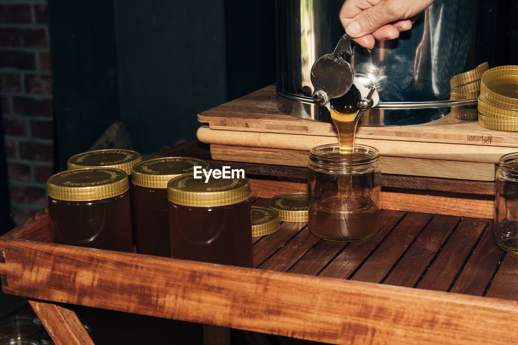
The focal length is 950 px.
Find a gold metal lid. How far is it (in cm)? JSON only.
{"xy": [206, 191], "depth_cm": 93.8}
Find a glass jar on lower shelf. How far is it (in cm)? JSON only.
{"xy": [344, 193], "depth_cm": 107.0}
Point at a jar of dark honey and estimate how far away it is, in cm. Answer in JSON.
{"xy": [156, 200], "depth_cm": 101.8}
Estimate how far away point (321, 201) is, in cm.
106.8
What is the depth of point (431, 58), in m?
1.092
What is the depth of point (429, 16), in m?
1.072
